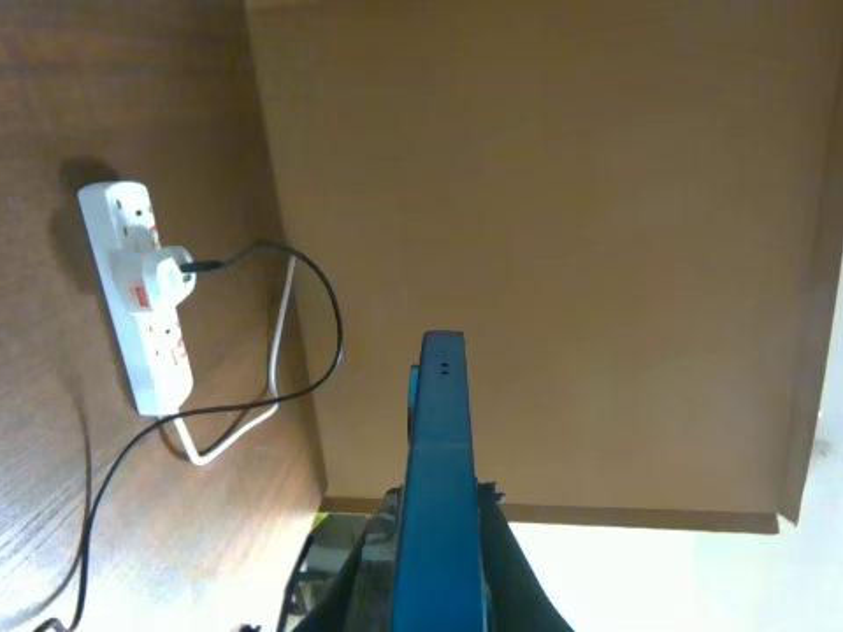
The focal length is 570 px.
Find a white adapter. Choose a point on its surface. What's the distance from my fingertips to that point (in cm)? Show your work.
Where the fingertips would meet: at (444, 519), depth ≈ 9.5 cm
White adapter: at (146, 287), depth ≈ 45.1 cm
Ahead = object depth − fingertip depth = 45.1 − 9.5 = 35.6 cm
Right of the fingertips ≈ -24.0 cm
Down from the fingertips ≈ -5.8 cm
Distance = √(ahead² + right² + down²) = √(35.6² + (-24.0)² + (-5.8)²) = 43.3 cm
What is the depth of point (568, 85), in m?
0.740
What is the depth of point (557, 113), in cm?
75.3
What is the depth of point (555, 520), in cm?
97.4
